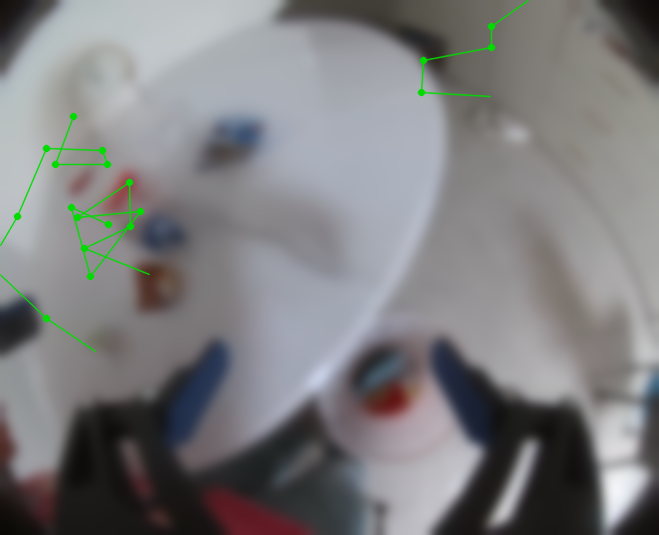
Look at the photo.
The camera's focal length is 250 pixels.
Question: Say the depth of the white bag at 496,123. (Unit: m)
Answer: about 1.063 m

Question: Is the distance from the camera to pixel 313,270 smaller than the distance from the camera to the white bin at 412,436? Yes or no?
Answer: yes

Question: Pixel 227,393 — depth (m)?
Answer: about 0.173 m

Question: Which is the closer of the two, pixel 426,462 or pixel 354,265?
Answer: pixel 354,265

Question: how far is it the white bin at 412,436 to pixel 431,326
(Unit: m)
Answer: about 0.213 m

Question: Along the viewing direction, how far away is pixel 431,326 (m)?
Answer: about 0.378 m

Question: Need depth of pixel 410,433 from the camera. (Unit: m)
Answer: about 0.390 m

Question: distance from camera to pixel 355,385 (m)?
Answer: about 0.549 m

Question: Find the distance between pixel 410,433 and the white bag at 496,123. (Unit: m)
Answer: about 1.599 m

